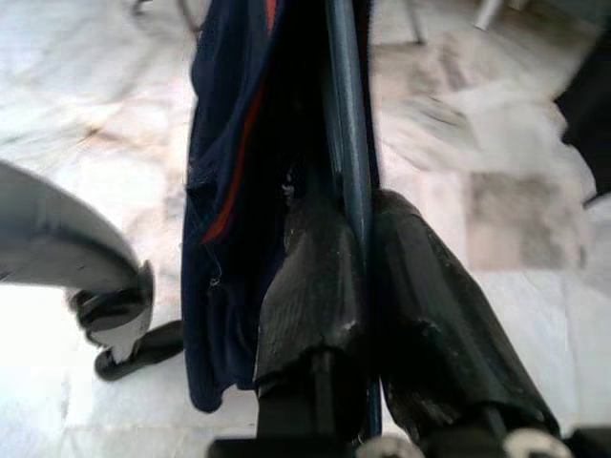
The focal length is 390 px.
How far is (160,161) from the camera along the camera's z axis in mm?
1078

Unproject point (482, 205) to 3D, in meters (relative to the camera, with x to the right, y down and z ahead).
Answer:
(0.467, -0.045, 1.033)

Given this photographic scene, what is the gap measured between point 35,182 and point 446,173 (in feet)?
3.256

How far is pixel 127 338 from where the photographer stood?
551 mm

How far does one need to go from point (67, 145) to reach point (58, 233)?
0.921 meters

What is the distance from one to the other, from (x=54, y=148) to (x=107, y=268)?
86.9 centimetres

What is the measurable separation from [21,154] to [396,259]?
1.303m

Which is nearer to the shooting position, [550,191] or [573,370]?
[573,370]

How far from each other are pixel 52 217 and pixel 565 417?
94.2 cm

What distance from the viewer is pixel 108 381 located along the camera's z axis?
736mm

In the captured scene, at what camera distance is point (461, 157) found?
1.128 metres

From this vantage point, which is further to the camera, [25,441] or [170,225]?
[170,225]

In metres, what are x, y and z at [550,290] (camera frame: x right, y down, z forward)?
(0.570, 0.159, 0.909)

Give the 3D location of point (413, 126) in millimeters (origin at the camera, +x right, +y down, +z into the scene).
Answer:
(330, -296, 1199)

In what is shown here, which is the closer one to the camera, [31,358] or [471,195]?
[31,358]

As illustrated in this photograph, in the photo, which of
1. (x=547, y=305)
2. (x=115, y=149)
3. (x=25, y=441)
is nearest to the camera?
(x=25, y=441)

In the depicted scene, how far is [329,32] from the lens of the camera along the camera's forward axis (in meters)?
0.076

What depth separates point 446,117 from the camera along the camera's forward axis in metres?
1.225

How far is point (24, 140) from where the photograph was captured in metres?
1.101

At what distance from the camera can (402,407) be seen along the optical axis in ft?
0.228

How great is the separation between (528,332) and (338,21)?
962 millimetres

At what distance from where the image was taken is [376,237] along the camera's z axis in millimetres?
70

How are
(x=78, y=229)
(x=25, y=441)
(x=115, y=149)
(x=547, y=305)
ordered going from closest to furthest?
(x=78, y=229)
(x=25, y=441)
(x=547, y=305)
(x=115, y=149)
